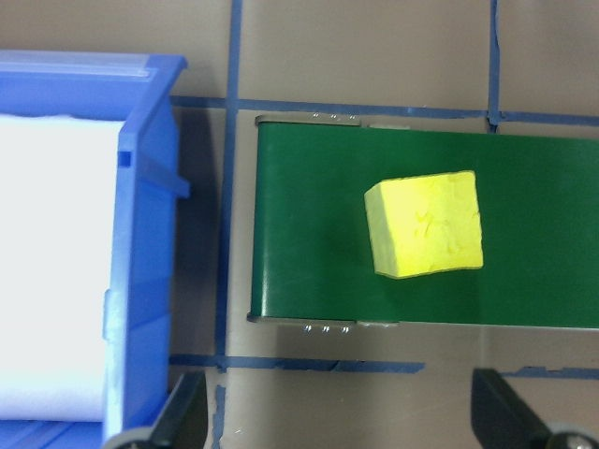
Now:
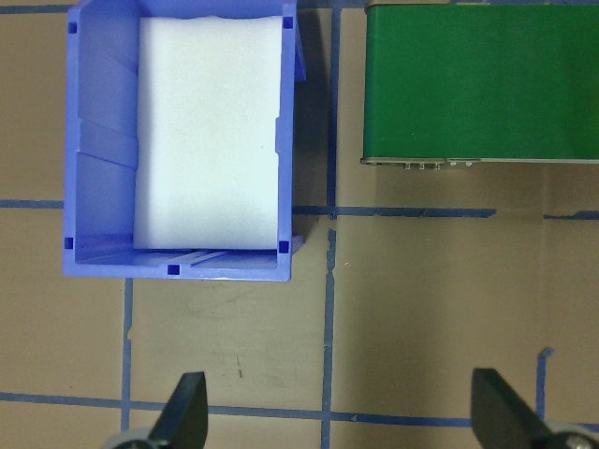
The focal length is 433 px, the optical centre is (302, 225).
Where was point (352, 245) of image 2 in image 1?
[245, 407]
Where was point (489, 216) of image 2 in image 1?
[416, 371]
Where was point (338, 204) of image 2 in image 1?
[228, 353]
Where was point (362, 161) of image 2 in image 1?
[249, 319]
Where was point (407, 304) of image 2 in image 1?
out of view
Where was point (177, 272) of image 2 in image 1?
out of view
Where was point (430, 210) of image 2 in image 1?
[345, 363]
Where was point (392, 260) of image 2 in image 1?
[296, 427]
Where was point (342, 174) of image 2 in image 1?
[234, 314]
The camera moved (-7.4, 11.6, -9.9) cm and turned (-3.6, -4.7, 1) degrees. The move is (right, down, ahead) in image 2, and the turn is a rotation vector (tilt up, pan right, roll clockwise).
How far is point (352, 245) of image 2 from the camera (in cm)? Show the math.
Match in image 1: (245, 407)
Lens distortion: small
With the camera's turn undone = (245, 407) rotated by (3.6, 4.7, -1) degrees = (285, 375)
Parallax in y = 375 - 245 = 130 px
Pixels from centre = 375 - 225 = 150 px
Depth = (focal length × move down - pixels from centre × move ahead) / parallax = (433 × 11.6 - 150 × (-9.9)) / 130 = (5022.8 - (-1485)) / 130 = 6507.8 / 130 = 50.1 cm
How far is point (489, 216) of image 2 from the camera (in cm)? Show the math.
Match in image 1: (416, 371)
Lens distortion: small
With the camera's turn undone = (416, 371) rotated by (3.6, 4.7, -1) degrees = (455, 342)
Parallax in y = 342 - 216 = 126 px
Pixels from centre = 342 - 225 = 117 px
Depth = (focal length × move down - pixels from centre × move ahead) / parallax = (433 × 11.6 - 117 × (-9.9)) / 126 = (5022.8 - (-1158.3)) / 126 = 6181.1 / 126 = 49.1 cm
